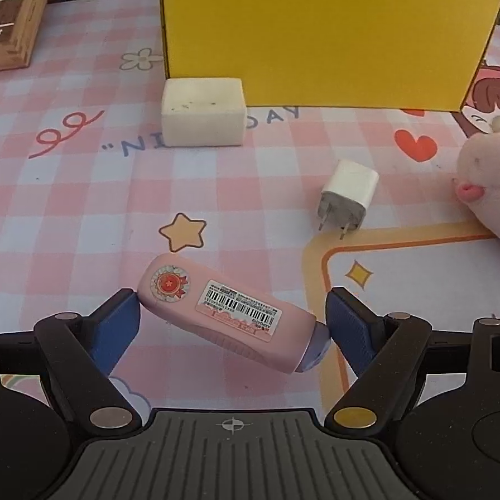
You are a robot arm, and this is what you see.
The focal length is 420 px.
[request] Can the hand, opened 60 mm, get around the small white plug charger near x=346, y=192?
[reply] Yes.
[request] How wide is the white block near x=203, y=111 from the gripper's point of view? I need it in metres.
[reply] Roughly 0.053 m.
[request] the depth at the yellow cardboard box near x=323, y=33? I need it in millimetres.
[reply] Roughly 251 mm.
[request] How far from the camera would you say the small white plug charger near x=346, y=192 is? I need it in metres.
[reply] Roughly 0.214 m.
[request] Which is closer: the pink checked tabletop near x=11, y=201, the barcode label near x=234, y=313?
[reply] The barcode label.
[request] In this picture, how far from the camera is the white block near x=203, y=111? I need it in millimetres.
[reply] Roughly 251 mm.
